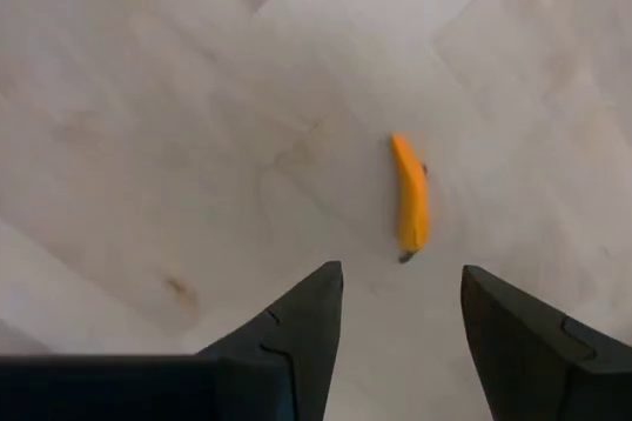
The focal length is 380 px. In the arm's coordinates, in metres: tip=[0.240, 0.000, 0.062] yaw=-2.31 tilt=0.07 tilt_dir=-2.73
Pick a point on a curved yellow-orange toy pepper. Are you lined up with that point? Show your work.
Curved yellow-orange toy pepper: at (410, 168)
Spot straight below the gripper: (383, 194)
Offset right in the image: about 0.011 m
Offset up in the image: about 0.014 m
Image right, in the arm's axes = (cos(yaw), sin(yaw)) = (cos(-2.31), sin(-2.31)) = (-0.674, -0.739)
Image up, in the arm's axes = (-sin(yaw), cos(yaw)) = (0.739, -0.674)
Move = offset right * image right + offset up * image up = 0.011 * (-0.674, -0.739) + 0.014 * (0.739, -0.674) = (0.003, -0.018) m
Goal = tip + move = (0.240, 0.000) + (0.003, -0.018) = (0.243, -0.018) m
Distance to move = sqrt(0.003^2 + (-0.018)^2) = 0.018 m
Lined up (within 0.02 m)? 0.018 < 0.02, so yes
